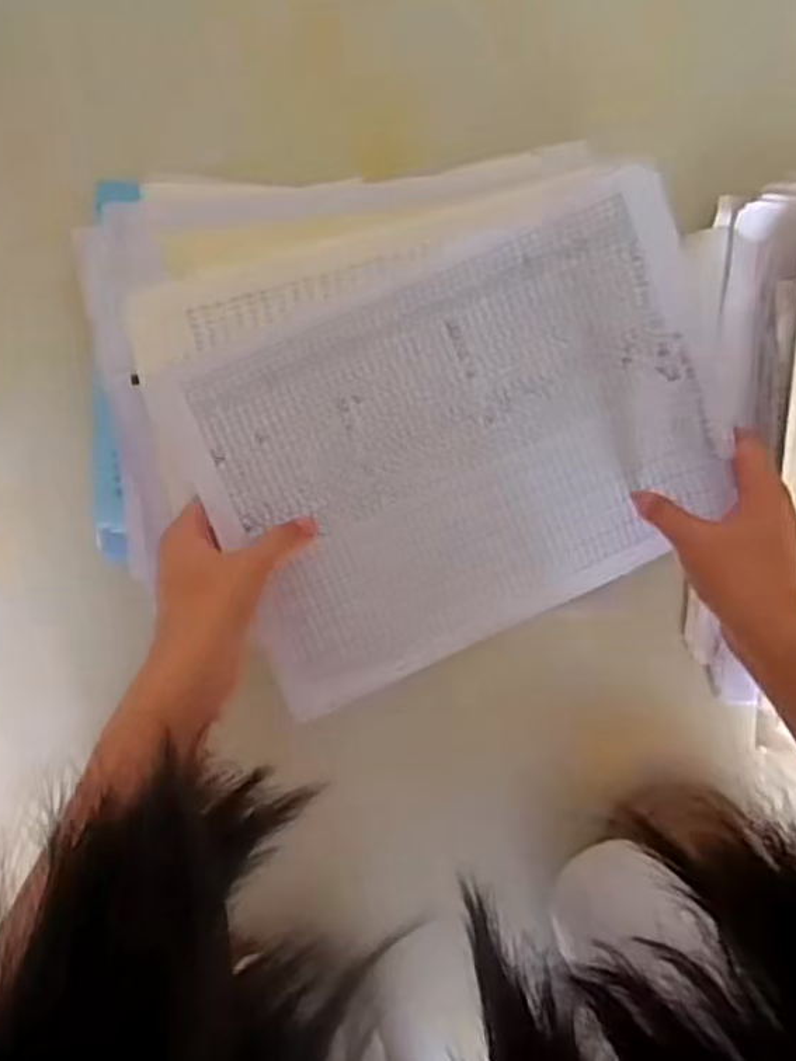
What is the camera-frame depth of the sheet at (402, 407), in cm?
48.5
